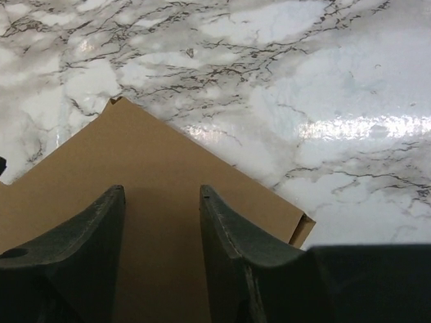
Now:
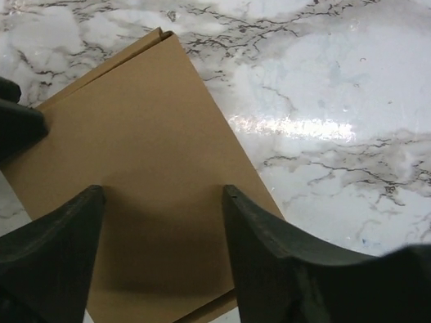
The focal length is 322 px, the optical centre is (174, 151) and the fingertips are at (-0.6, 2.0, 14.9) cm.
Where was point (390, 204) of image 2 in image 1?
[425, 208]
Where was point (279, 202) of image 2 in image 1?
[304, 211]
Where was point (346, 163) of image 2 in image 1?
[370, 170]
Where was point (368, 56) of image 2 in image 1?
[383, 62]
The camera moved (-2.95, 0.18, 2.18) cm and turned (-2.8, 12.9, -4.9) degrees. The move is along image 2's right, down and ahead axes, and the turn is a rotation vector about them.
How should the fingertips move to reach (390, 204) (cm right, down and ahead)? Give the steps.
In image 1: (425, 208)
Lens distortion: small
Without the rotation = (425, 208) rotated by (2.8, -12.9, 4.9) degrees = (319, 201)
Parallax in x = 319 − 390 = -71 px
Pixels from centre = 319 − 174 = 145 px
Depth = (focal length × move right − pixels from centre × move ahead) / parallax = (322 × (-2.95) − 145 × 2.18) / (-71) = (-949.9 − 316.1) / (-71) = -1266 / (-71) = 17.8 cm
Right of the camera ≈ 12.1 cm
Down from the camera ≈ 3.0 cm
Offset = (right, down, depth) − fingertips = (12.1, 3.0, 17.8) − (-0.6, 2.0, 14.9) = (12.7, 1.0, 2.9) cm
Would the fingertips close on that exact spot? no
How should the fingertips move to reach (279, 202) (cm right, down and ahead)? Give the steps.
In image 1: (304, 211)
Lens distortion: small
Without the rotation = (304, 211) rotated by (2.8, -12.9, 4.9) degrees = (220, 199)
Parallax in x = 220 − 279 = -59 px
Pixels from centre = 220 − 174 = 46 px
Depth = (focal length × move right − pixels from centre × move ahead) / parallax = (322 × (-2.95) − 46 × 2.18) / (-59) = (-949.9 − 100.28) / (-59) = -1050.18 / (-59) = 17.8 cm
Right of the camera = (x − centre x) × depth / focal length = (279 − 174) × 17.8 / 322 = 5.8 cm
Down from the camera = (y − centre y) × depth / focal length = (202 − 151) × 17.8 / 322 = 2.8 cm
Offset = (right, down, depth) − fingertips = (5.8, 2.8, 17.8) − (-0.6, 2.0, 14.9) = (6.4, 0.8, 2.9) cm
Would the fingertips close on that exact spot? no
